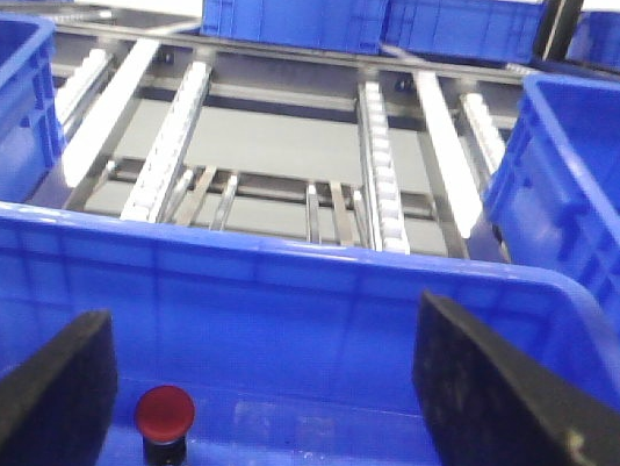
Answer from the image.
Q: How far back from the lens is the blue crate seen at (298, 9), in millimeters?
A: The camera is 1330 mm from the blue crate seen at (298, 9).
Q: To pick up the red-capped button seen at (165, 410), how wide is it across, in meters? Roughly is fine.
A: It's about 0.04 m across.
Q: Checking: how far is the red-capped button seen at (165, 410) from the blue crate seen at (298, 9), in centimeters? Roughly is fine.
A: Around 112 cm, point to point.
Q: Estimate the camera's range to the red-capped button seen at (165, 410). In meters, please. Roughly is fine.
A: That's 0.37 m.
